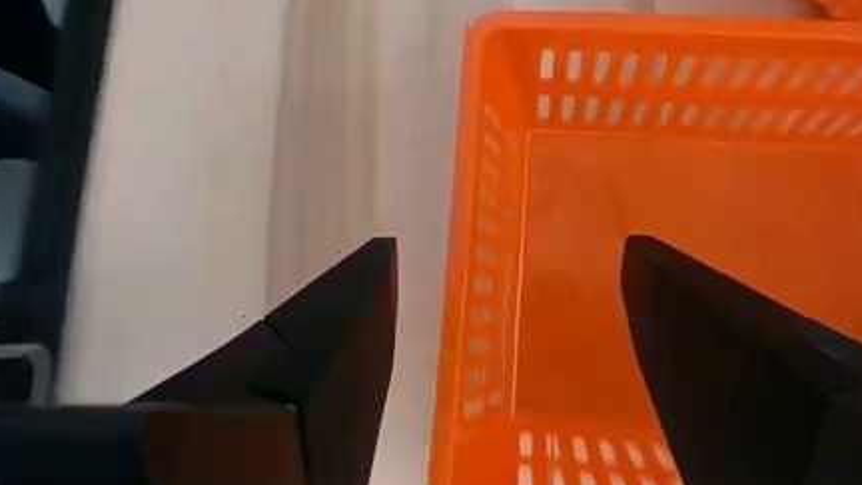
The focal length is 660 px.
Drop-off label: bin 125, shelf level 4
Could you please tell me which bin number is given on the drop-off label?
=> Bin 125.
quick check: the orange basket at (769,256) left or right of the tool tip
Answer in a sentence.
=> With the gripper as reference, the orange basket at (769,256) sits to the right.
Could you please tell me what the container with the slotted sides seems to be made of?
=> It seems to be plastic.
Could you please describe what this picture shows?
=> An empty orange basket with slotted sides sits on a pale, wood-grained surface, with two dark gripper fingers in the foreground.
